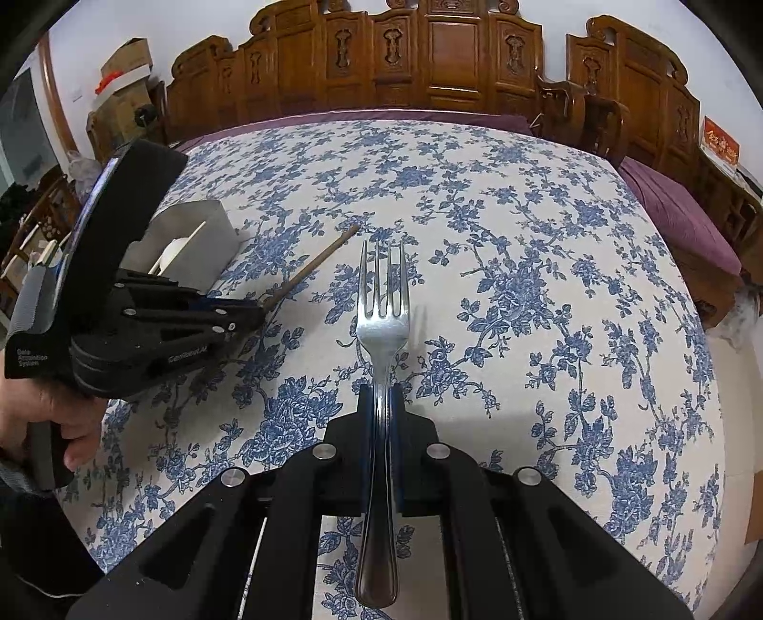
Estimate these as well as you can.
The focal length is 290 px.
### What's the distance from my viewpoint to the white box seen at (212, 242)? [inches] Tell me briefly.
9.3 in or so.

